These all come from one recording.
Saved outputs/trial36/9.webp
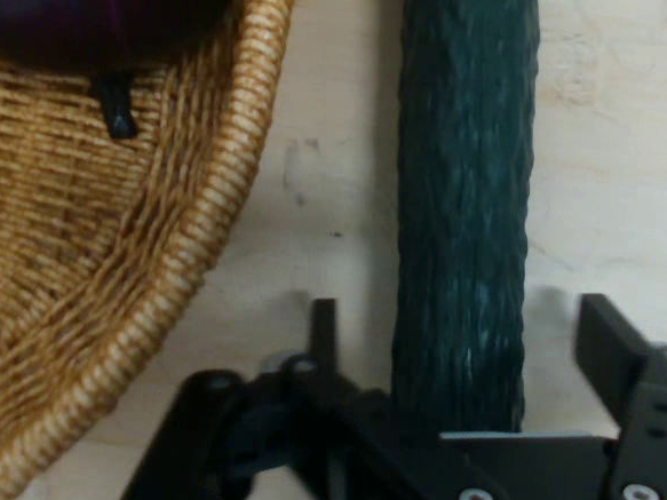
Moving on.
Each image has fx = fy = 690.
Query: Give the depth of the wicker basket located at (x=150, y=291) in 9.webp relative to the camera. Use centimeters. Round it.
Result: 14cm
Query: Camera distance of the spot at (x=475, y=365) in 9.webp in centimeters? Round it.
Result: 18cm
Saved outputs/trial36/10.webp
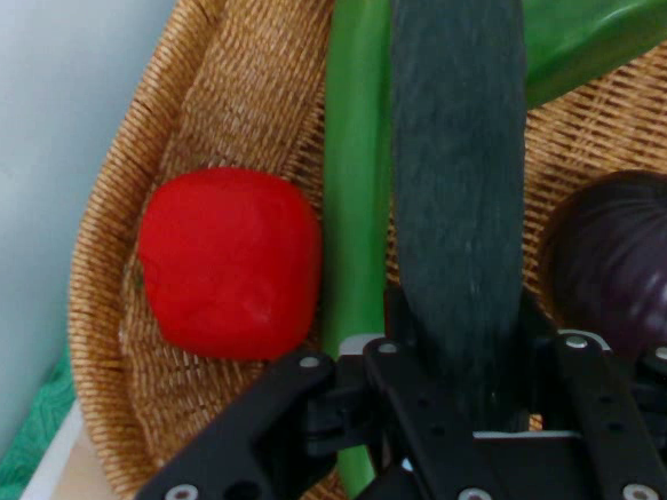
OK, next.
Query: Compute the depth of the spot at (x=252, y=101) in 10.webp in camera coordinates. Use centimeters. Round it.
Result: 31cm
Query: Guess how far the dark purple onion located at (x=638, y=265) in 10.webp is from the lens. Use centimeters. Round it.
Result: 22cm
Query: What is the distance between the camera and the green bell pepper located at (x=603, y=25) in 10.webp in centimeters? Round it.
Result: 26cm
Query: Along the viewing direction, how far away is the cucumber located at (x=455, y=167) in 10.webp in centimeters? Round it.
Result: 16cm
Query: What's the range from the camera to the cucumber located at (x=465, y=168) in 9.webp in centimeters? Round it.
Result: 19cm
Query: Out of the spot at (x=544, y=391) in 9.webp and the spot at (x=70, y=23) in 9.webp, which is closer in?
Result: the spot at (x=70, y=23) in 9.webp
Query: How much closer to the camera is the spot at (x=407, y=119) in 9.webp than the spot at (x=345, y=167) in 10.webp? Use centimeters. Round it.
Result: 9cm
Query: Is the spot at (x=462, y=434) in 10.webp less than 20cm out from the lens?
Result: yep
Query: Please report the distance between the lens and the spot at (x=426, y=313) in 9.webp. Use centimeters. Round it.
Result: 18cm
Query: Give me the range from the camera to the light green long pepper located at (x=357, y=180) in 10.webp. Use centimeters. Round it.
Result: 29cm
